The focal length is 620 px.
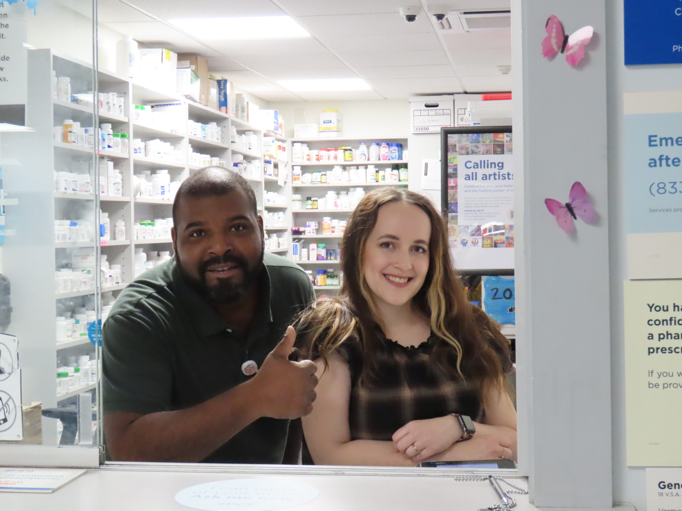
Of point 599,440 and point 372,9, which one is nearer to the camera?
point 599,440

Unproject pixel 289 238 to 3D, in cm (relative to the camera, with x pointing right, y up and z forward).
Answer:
(-70, 24, 832)

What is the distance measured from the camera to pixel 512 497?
2.19 feet

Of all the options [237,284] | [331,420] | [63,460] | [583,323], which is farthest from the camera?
[237,284]

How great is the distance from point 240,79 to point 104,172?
3051mm

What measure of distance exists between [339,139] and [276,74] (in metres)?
1.80

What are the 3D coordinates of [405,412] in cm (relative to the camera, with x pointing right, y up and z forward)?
(16, -40, 156)

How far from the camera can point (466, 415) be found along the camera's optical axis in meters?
1.60

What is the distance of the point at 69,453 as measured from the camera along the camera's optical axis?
30.0 inches

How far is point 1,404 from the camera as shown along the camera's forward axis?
0.76m

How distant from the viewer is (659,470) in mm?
641

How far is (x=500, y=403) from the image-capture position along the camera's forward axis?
66.0 inches

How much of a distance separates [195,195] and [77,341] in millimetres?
1076

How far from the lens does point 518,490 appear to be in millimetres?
680

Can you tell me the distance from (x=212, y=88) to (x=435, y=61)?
222 cm

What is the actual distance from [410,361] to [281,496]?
3.19 ft

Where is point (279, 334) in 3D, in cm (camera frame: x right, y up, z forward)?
(-19, -24, 189)

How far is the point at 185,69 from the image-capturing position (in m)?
5.32

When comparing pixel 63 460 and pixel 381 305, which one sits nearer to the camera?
pixel 63 460

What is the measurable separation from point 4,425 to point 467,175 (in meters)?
2.41

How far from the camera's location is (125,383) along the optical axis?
5.31 feet

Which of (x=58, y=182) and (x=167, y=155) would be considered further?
(x=167, y=155)

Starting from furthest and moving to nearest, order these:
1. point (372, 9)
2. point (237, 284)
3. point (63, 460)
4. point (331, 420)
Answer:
point (372, 9), point (237, 284), point (331, 420), point (63, 460)
